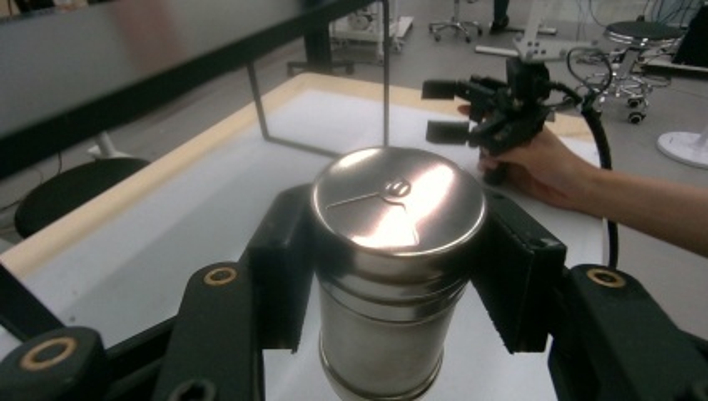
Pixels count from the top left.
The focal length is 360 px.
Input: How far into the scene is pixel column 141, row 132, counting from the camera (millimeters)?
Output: Estimated at 1988 mm.
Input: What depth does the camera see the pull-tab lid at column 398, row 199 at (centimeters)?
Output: It's 8.0 cm away.
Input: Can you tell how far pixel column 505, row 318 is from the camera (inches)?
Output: Approximately 3.2 in.
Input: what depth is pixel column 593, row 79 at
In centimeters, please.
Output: Somewhere near 219.4 cm.
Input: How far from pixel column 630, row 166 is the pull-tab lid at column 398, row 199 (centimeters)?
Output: About 195.7 cm apart.
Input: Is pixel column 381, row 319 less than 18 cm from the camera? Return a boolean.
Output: true
